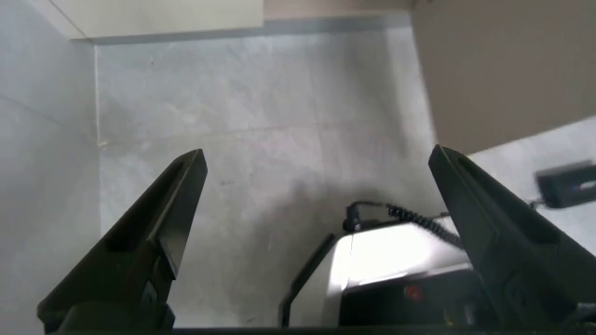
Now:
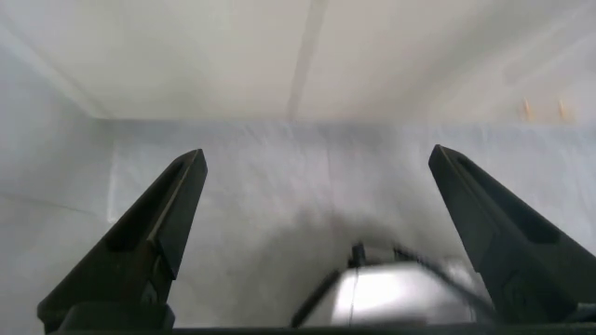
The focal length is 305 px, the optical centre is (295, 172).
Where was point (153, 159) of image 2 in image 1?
[133, 82]
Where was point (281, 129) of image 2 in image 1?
[259, 45]
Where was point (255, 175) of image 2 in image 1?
[237, 91]
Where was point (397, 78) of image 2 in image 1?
out of view
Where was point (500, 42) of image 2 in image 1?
out of view
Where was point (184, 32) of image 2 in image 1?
out of view
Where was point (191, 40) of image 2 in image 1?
out of view
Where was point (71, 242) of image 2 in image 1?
[61, 153]
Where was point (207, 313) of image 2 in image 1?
[202, 221]
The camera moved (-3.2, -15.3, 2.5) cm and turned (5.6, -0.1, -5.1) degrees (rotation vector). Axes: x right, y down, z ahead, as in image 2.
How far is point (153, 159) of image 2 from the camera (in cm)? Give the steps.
In image 1: (133, 82)
Lens distortion: small
Corrected for the turn = (133, 82) rotated by (-5.6, 0.1, 5.1) degrees = (145, 100)
Shift in y = 100 - 159 = -59 px
Pixels from centre = 100 - 172 = -72 px
Depth = (focal length * move down - pixels from centre * move ahead) / shift = (305 * (-15.3) - (-72) * 2.5) / (-59) = (-4666.5 - (-180)) / (-59) = -4486.5 / (-59) = 76.0 cm
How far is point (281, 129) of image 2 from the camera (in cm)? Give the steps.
In image 1: (259, 45)
Lens distortion: small
Corrected for the turn = (259, 45) rotated by (-5.6, 0.1, 5.1) degrees = (271, 76)
Shift in y = 76 - 129 = -53 px
Pixels from centre = 76 - 172 = -96 px
Depth = (focal length * move down - pixels from centre * move ahead) / shift = (305 * (-15.3) - (-96) * 2.5) / (-53) = (-4666.5 - (-240)) / (-53) = -4426.5 / (-53) = 83.5 cm
